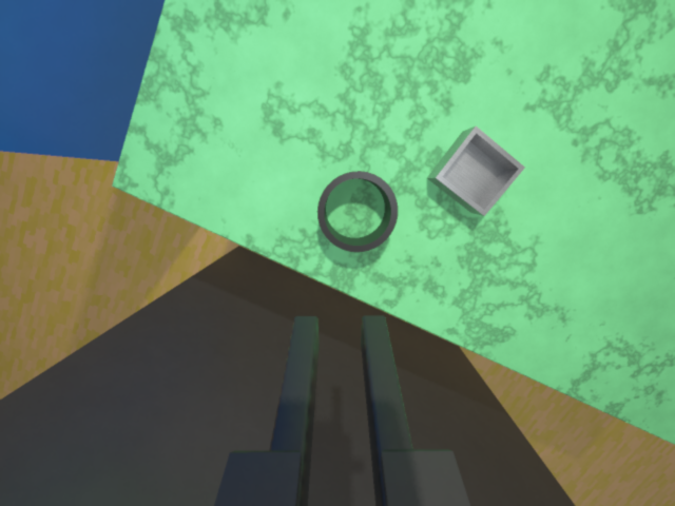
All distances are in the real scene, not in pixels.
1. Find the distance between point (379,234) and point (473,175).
0.140 meters
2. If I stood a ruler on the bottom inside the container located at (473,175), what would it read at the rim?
0.030 meters
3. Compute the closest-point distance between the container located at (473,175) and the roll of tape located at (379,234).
0.051 meters
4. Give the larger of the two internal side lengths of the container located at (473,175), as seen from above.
0.064 meters
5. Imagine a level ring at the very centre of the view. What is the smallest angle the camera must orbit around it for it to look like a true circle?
14 deg
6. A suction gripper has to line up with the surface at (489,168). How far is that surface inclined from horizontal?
1 deg
